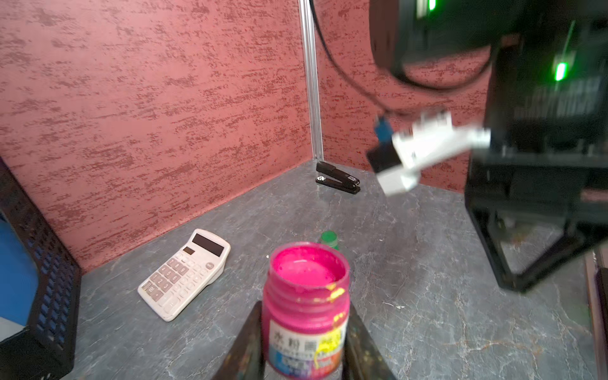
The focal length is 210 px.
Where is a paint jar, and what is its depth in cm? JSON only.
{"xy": [307, 300], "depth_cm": 6.4}
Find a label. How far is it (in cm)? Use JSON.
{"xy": [305, 355], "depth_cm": 6.5}
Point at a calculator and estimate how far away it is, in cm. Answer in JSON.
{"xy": [193, 268], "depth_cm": 39.7}
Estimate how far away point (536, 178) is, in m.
0.113
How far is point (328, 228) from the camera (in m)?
0.489
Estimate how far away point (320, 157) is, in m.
0.921
